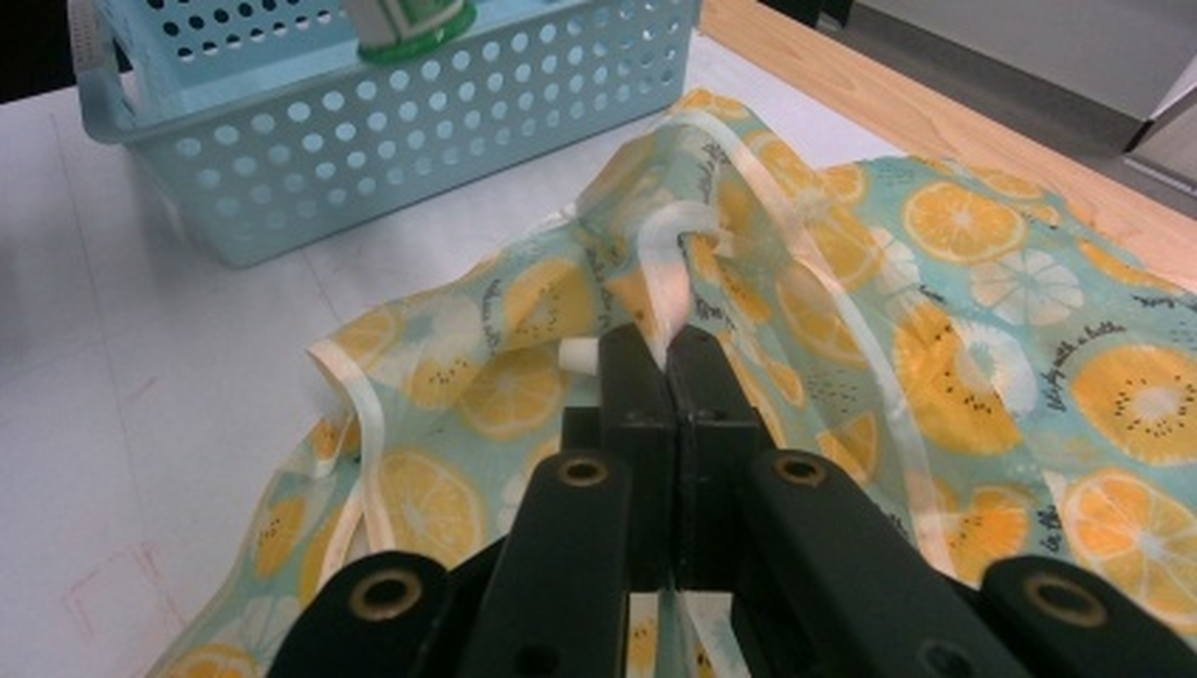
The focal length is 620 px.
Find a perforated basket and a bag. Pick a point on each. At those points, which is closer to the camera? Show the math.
Perforated basket: at (424, 139), depth ≈ 29.9 cm
Bag: at (1017, 298), depth ≈ 25.6 cm
Depths: 25.6 < 29.9
Answer: bag
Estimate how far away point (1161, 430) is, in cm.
21.8
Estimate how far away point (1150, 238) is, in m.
0.32
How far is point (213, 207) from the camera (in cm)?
26.8
